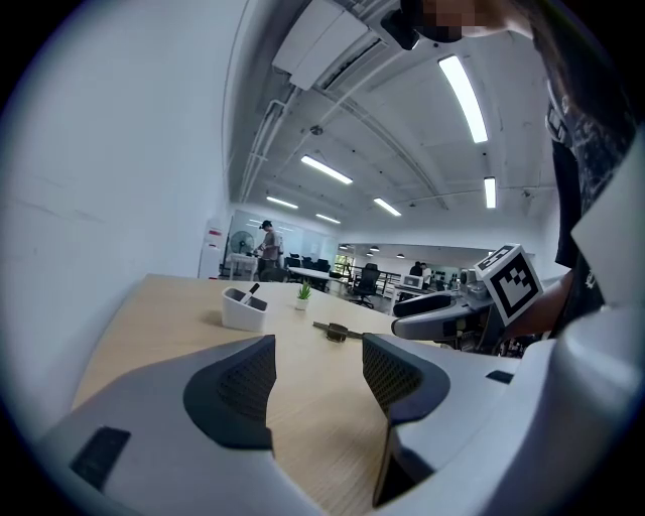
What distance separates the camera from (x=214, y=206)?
7.609 ft

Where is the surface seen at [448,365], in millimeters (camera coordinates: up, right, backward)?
(-43, 52, -43)

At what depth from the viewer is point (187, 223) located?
117.1cm

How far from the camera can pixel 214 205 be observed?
2.31m

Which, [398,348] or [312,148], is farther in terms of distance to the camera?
[312,148]

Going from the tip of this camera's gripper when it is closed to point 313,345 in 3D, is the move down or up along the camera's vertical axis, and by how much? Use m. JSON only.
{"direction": "down", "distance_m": 0.171}

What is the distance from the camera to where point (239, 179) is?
3.99 m

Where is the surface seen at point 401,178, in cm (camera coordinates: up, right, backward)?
(230.0, 225.9, -372.9)

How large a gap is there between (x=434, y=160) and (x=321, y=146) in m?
2.62

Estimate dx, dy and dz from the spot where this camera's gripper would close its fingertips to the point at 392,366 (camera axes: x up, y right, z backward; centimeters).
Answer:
(0.1, 2.7, 4.7)

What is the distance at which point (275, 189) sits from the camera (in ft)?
16.83

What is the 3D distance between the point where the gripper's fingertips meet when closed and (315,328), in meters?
0.41

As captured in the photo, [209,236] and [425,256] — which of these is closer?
[209,236]

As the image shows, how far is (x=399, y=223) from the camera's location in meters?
5.19

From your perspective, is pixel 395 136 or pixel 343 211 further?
pixel 343 211

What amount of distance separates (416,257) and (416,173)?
3.19m

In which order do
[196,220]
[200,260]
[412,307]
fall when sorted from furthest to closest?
[200,260] > [196,220] > [412,307]

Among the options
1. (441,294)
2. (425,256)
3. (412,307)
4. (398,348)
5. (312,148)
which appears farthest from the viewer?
(425,256)

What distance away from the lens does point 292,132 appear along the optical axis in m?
2.79

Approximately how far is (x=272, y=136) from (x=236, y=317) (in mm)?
2835

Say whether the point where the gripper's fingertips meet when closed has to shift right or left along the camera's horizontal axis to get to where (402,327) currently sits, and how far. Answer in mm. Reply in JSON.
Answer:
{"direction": "right", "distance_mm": 93}

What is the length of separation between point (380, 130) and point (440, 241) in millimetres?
4016

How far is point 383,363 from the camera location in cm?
7.0

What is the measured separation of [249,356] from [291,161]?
4844 millimetres

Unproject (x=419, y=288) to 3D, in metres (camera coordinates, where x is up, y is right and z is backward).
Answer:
(-0.611, 2.071, -2.873)

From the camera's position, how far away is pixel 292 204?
5.28 metres

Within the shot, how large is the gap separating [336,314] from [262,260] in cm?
318.3
